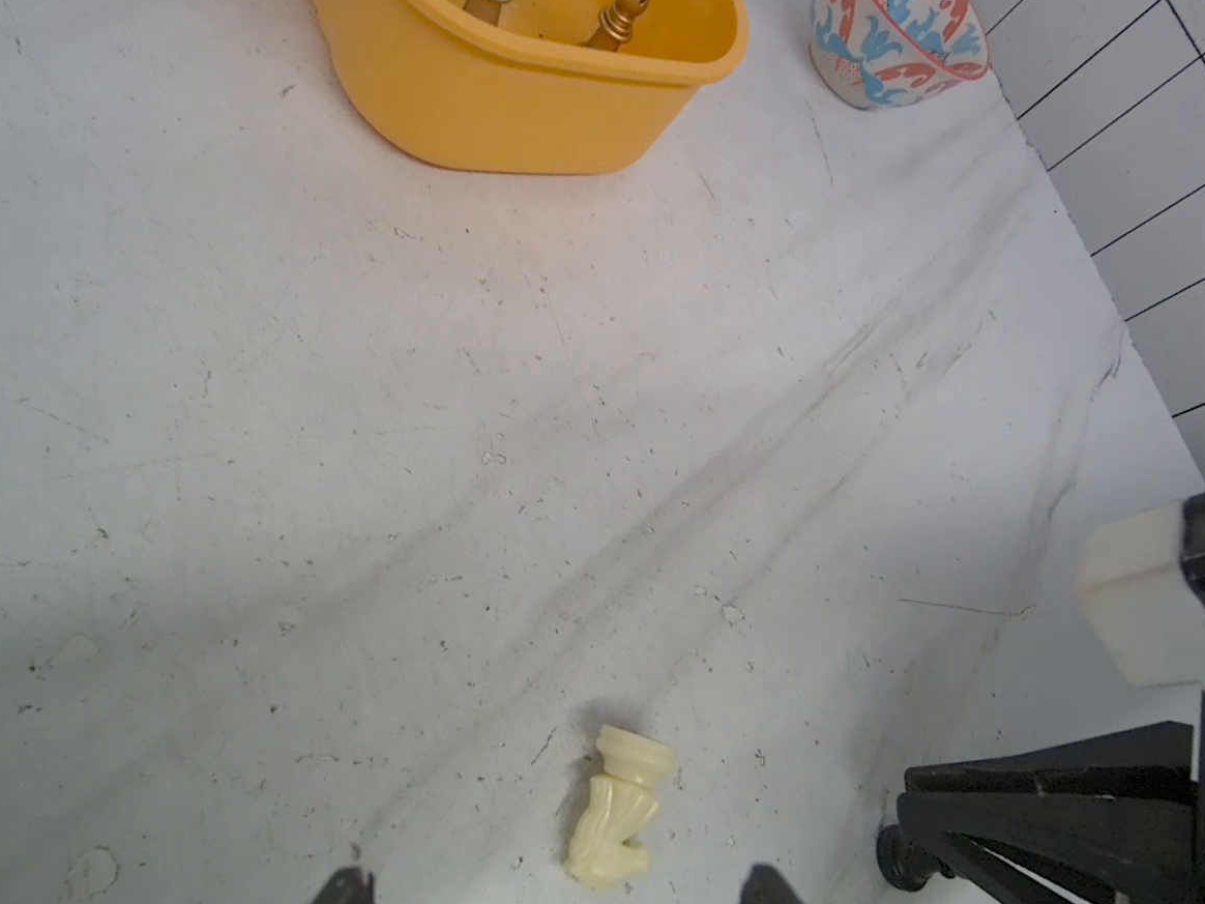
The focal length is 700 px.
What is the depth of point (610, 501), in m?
0.250
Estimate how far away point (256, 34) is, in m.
0.246
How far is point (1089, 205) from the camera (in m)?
0.579
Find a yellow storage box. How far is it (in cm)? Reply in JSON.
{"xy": [512, 104], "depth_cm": 23.5}
